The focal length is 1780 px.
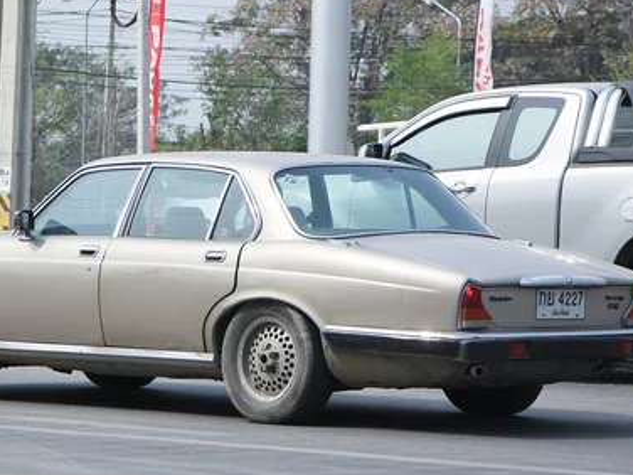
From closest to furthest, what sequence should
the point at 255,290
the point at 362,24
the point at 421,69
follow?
the point at 255,290
the point at 421,69
the point at 362,24

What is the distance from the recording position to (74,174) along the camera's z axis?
418 inches

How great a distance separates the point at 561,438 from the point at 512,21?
57.2 m

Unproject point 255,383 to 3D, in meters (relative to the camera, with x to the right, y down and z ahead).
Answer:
(-0.32, 0.75, 9.20)

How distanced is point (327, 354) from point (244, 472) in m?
1.58

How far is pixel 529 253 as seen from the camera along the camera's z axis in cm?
923

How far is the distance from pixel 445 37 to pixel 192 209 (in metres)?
49.9

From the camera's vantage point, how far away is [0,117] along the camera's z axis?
86.5ft

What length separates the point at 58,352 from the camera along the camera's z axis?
10.00 meters

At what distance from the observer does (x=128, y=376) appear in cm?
1069

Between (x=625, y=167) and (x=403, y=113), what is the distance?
46302 millimetres

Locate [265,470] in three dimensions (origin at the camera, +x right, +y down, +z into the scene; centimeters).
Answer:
(-21, 97, 743)

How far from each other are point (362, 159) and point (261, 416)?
5.71 ft

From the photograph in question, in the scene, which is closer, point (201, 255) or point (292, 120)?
point (201, 255)

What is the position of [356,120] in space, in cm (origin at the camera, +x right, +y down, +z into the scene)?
(149, -440, 6687)

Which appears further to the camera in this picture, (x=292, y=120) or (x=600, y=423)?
(x=292, y=120)

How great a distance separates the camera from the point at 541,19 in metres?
62.3

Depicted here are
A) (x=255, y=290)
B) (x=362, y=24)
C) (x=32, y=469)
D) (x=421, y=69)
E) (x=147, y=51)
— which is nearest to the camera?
(x=32, y=469)

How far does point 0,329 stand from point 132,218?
1.04m

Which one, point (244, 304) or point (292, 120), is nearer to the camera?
point (244, 304)

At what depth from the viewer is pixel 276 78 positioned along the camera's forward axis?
68221 millimetres

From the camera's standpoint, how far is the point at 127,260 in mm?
9743

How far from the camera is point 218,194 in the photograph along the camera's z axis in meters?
9.76
